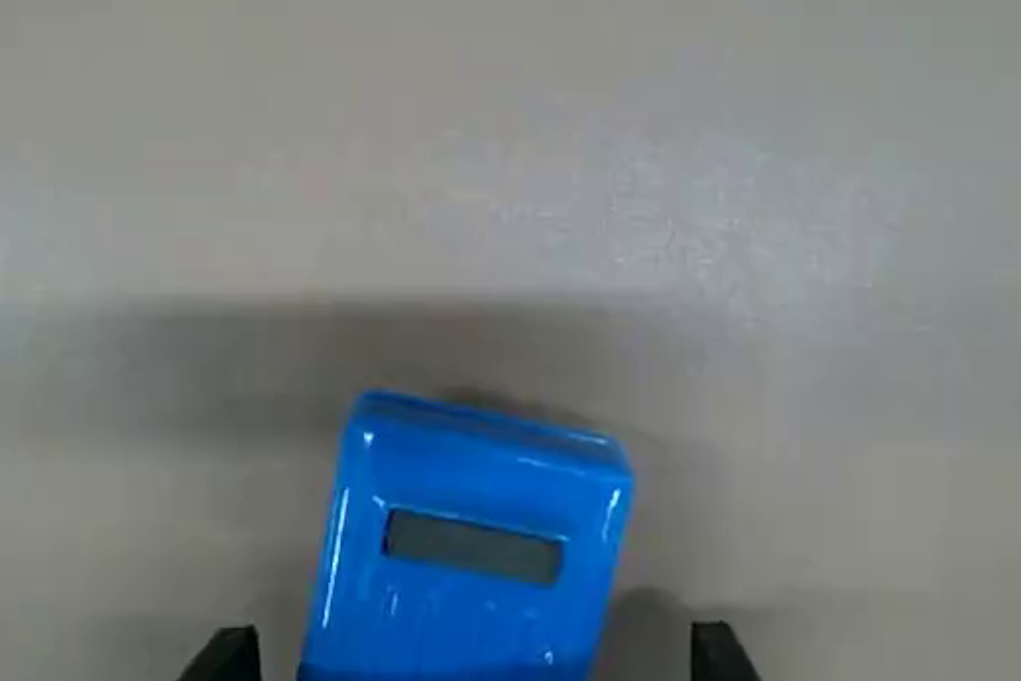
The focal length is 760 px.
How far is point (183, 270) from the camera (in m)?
0.158
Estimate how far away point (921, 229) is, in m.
0.157
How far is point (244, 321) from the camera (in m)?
0.159
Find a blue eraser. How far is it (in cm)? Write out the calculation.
Position in the image: (475, 528)
Edge pixels: (311, 609), (591, 663)
Size in the image = sqrt((591 - 311)^2 + (663 - 609)^2) = 285 px
True size: about 4.9 cm
Depth = focal length * true size / size in the image = 760 * 4.9 / 285 = 13.1 cm
